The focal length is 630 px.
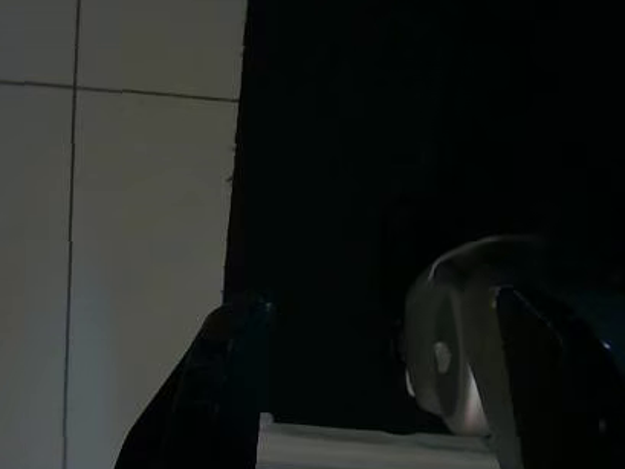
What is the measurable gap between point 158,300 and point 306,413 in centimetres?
20.0

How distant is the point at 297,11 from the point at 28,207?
0.353m

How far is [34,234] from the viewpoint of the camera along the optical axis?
2.214 ft

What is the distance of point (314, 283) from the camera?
0.664 meters

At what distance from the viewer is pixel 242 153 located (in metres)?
0.644

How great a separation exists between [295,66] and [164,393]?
587 mm

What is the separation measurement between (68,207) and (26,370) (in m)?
0.190

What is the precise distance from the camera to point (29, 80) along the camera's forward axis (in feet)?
2.143

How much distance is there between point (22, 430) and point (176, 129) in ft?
1.256

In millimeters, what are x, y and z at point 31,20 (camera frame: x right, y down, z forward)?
(-293, -223, 644)

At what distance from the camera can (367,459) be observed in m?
0.670

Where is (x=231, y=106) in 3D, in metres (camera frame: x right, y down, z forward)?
(-0.083, -0.133, 0.640)

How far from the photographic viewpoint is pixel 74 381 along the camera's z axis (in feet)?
2.287

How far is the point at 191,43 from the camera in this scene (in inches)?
24.91

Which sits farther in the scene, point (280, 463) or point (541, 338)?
point (280, 463)

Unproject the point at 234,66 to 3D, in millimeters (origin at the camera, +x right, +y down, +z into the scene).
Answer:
(-79, -171, 629)

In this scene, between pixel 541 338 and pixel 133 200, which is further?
pixel 133 200

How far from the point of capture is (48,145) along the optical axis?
662 millimetres

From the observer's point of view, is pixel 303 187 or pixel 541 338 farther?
pixel 303 187

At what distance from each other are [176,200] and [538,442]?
600mm

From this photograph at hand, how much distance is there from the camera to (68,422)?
0.706 metres
